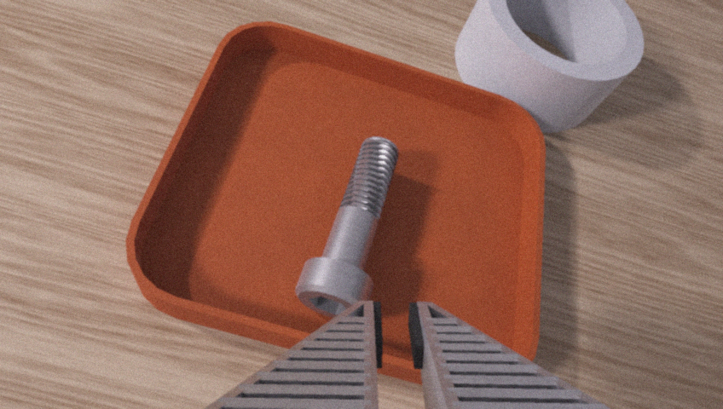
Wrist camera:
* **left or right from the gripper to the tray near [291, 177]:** left
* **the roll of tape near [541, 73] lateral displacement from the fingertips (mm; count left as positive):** -86
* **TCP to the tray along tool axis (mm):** 122
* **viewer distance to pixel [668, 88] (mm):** 368
